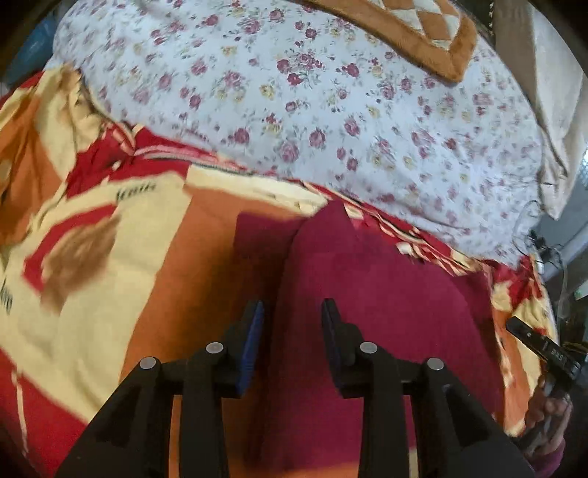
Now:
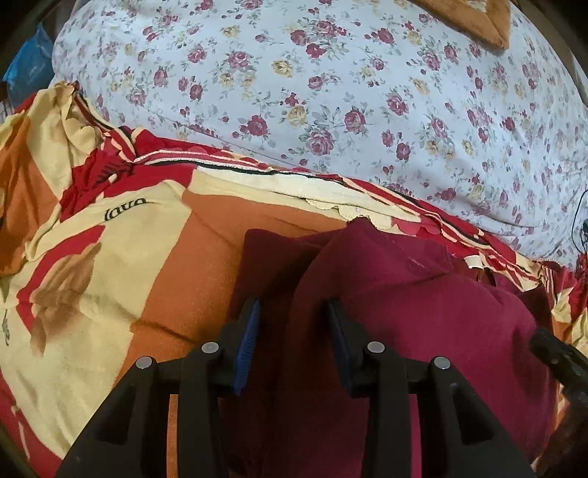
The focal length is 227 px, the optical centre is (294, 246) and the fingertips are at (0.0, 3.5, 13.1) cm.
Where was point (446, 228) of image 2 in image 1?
[384, 225]
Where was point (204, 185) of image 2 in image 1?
[200, 179]
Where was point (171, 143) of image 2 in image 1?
[167, 142]
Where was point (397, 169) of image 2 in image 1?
[346, 177]
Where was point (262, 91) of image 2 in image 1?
[248, 109]
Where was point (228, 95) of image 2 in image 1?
[221, 108]
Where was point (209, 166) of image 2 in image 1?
[200, 165]
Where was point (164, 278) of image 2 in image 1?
[169, 256]
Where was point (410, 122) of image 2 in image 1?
[360, 141]
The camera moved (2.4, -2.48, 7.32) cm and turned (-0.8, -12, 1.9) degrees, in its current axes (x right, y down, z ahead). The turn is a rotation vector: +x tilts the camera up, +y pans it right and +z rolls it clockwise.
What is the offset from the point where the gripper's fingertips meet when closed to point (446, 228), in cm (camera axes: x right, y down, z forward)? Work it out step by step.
In image 1: (384, 225)
Lens distortion: large, but it has little effect on this depth
With the camera's turn undone = (384, 225) rotated by (0.8, 12, -1.9) degrees = (444, 215)
Shift in y = 215 - 228 = -13 px
Pixels from centre = 215 - 246 = -31 px
Depth = (focal length * move down - pixels from centre * move ahead) / shift = (227 * (-2.48) - (-31) * 7.32) / (-13) = (-562.96 - (-226.92)) / (-13) = -336.04 / (-13) = 25.8 cm
Right of the camera: about 20.8 cm
Down from the camera: about -2.5 cm
From the fingertips = (right, down, depth) - fingertips = (20.8, -2.5, 25.8) - (0.0, 3.5, 13.1) = (20.8, -6.0, 12.7) cm
Would the fingertips close on that exact spot? no
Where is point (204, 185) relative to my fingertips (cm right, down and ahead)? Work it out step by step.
In image 1: (200, 179)
Lens distortion: too large to triangulate
Depth by eye: about 21.9 cm
Right of the camera: about -9.4 cm
Down from the camera: about -6.5 cm
From the fingertips = (right, down, depth) - fingertips = (-9.4, -6.5, 21.9) - (0.0, 3.5, 13.1) = (-9.4, -10.0, 8.8) cm
Would the fingertips close on that exact spot? no
